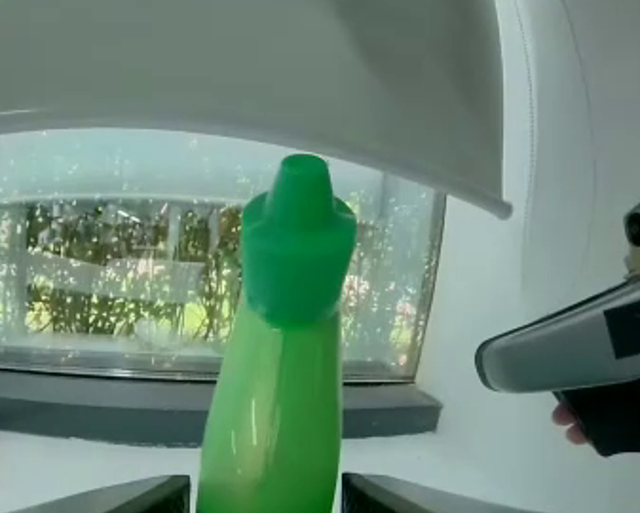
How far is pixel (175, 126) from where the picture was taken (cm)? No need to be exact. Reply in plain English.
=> The estimated depth of pixel (175, 126) from the camera is 22 cm.
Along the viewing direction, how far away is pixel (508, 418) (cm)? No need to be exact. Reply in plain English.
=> The depth of pixel (508, 418) is 29 cm.
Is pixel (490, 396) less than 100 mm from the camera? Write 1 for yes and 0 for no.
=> 0
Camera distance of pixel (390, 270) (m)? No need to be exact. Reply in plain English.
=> The estimated depth of pixel (390, 270) from the camera is 0.47 m.
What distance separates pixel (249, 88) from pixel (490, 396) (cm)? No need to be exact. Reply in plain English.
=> A straight line from pixel (249, 88) to pixel (490, 396) would be 43 cm long.
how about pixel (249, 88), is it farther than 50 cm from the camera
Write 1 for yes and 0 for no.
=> 0
